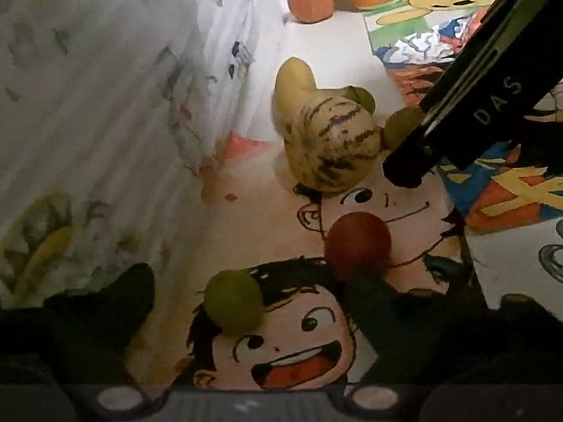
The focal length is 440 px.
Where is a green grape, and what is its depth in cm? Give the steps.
Location: (233, 300)
Endpoints: (205, 312), (261, 294)
Apparent size = √((261 - 205)² + (312 - 294)²) = 59 px
Actual size ≈ 2.5 cm
Depth = focal length × actual size / apparent size = 440 × 2.5 / 59 = 18.6 cm
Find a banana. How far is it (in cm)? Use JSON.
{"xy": [294, 89], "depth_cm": 31.4}
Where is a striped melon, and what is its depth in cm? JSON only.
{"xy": [332, 148], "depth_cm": 21.6}
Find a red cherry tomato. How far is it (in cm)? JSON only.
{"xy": [359, 240], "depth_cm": 17.4}
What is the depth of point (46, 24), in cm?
12.1
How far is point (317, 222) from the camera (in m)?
0.229
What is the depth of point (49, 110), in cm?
11.8
